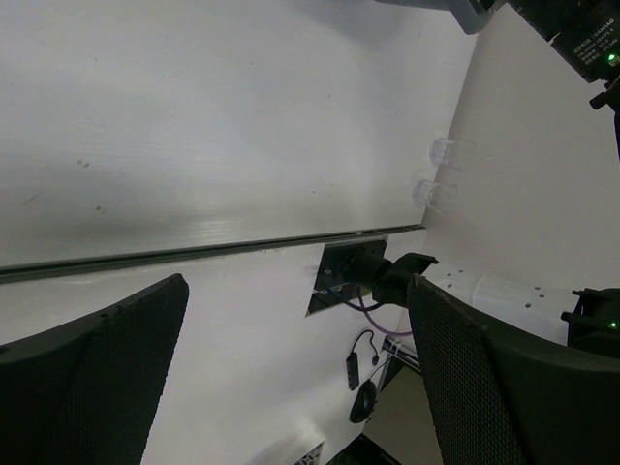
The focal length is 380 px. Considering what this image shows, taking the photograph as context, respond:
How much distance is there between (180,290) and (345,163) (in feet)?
1.497

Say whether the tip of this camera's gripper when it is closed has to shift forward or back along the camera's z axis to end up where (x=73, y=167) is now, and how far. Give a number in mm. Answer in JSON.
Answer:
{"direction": "forward", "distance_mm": 149}

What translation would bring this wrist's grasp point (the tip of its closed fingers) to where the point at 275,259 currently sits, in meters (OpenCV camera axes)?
(-0.040, 0.014, 0.365)

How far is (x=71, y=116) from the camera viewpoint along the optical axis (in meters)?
0.286

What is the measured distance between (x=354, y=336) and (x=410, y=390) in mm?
2942

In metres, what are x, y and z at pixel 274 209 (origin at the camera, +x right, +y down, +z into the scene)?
(-0.045, -0.034, 0.489)

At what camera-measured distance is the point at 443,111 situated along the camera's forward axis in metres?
0.752

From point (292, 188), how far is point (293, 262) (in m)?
0.110

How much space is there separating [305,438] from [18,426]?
828 mm

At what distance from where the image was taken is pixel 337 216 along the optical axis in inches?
23.68

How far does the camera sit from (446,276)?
0.549 meters

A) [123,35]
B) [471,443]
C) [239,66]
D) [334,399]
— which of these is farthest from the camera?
[334,399]

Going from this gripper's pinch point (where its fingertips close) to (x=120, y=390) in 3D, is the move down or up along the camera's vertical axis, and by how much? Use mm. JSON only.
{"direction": "down", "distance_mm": 23}

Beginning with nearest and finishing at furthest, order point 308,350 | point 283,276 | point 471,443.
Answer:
point 471,443 < point 283,276 < point 308,350

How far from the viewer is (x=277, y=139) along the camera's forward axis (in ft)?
1.478

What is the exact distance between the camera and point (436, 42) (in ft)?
2.110

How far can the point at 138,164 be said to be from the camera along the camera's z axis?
33.7cm

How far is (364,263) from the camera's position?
64.2 centimetres

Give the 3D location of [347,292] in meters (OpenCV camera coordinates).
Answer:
(0.068, 0.102, 0.696)

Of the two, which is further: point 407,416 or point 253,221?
point 407,416

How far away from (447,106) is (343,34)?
0.368 meters

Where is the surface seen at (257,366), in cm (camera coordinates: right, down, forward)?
(-8.0, 19.7, 57.2)

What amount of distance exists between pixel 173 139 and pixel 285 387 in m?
0.472

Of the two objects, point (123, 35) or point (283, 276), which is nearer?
point (123, 35)

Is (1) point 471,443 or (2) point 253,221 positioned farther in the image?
(2) point 253,221

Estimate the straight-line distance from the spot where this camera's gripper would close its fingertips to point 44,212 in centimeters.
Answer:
25.1

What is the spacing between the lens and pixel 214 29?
13.60 inches
